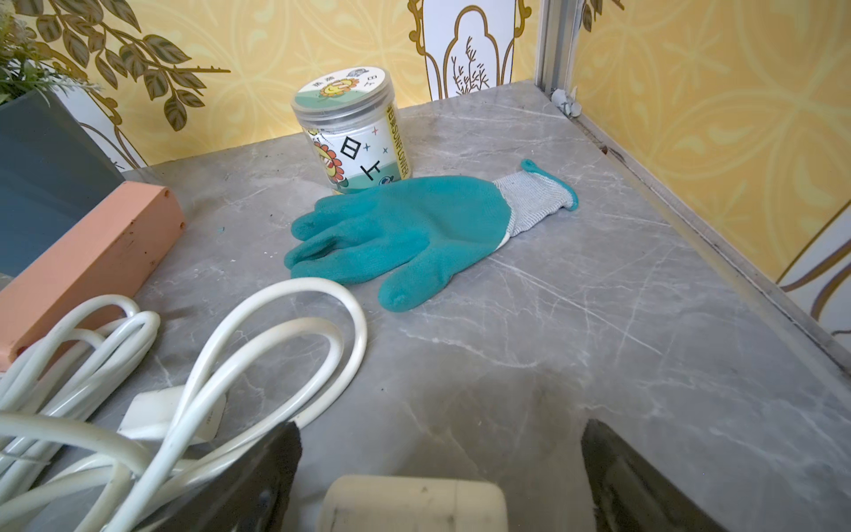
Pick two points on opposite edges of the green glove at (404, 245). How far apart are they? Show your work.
Actual span ≈ 22.5 cm
Edge pixels: (290, 271), (577, 207)
Span in pixels = √((577 - 290)² + (271 - 207)²) = 294 px
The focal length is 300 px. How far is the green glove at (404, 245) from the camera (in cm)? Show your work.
Depth = focal length · actual span / span in pixels = 300 · 22.5 / 294 = 23.0 cm
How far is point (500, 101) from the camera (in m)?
0.393
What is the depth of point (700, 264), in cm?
19.6
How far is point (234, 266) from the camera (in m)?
0.262
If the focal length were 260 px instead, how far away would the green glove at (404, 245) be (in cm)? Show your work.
Depth = focal length · actual span / span in pixels = 260 · 22.5 / 294 = 19.9 cm
